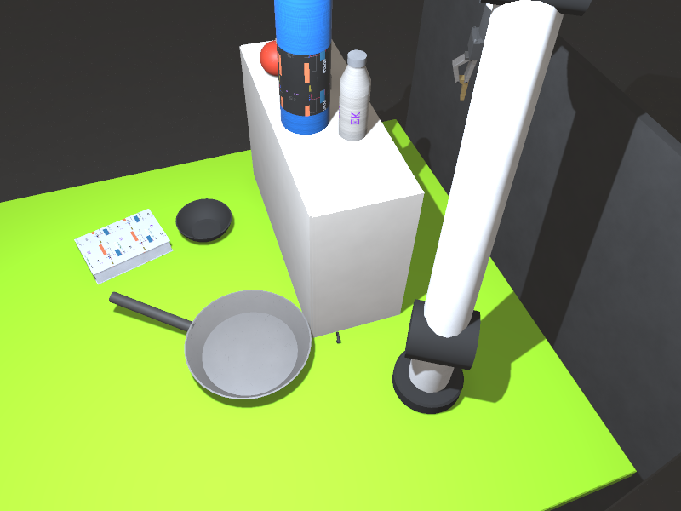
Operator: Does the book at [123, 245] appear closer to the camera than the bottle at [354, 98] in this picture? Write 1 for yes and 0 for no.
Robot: 0
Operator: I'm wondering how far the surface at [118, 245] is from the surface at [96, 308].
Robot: It's about 14.7cm.
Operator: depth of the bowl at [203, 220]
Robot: Close to 135.1cm.
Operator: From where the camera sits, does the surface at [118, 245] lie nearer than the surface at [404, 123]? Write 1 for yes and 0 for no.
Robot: 1
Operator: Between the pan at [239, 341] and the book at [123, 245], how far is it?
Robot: The distance is about 34.8cm.
